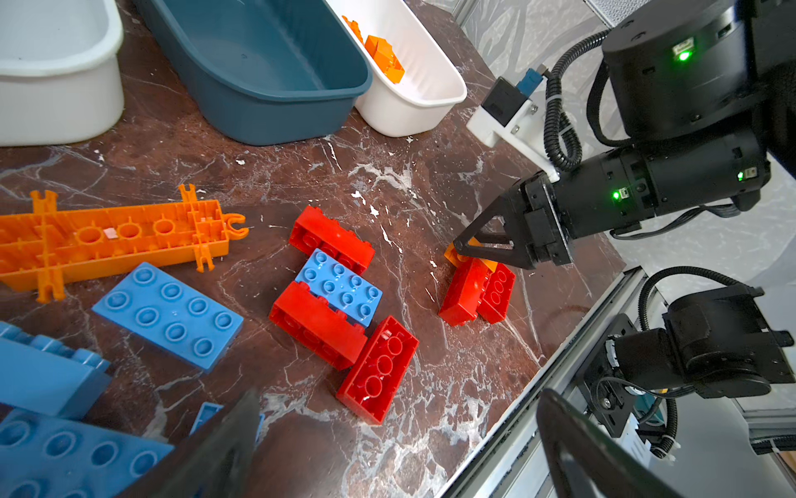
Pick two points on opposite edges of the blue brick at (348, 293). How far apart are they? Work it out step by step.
Physical size ≈ 6.2 cm
Edges: (305, 264), (375, 311)
Size in the image = sqrt((375 - 305)^2 + (311 - 264)^2) = 84 px
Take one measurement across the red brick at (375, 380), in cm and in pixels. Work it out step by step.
Physical size ≈ 6.7 cm
Edges: (356, 413), (406, 329)
Size in the image = sqrt((406 - 356)^2 + (413 - 329)^2) = 98 px
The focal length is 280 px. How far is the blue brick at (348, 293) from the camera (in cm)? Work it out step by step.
Distance = focal length * physical size / size in the image = 280 * 6.2 / 84 = 20.7 cm
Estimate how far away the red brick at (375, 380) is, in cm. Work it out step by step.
Distance = focal length * physical size / size in the image = 280 * 6.7 / 98 = 19.1 cm
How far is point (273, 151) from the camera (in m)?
0.265
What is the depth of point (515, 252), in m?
0.245
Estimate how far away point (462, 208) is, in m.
0.372
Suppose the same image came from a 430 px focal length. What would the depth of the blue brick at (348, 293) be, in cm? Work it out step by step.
Distance = focal length * physical size / size in the image = 430 * 6.2 / 84 = 31.7 cm
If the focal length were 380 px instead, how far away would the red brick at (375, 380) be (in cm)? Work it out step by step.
Distance = focal length * physical size / size in the image = 380 * 6.7 / 98 = 26.0 cm
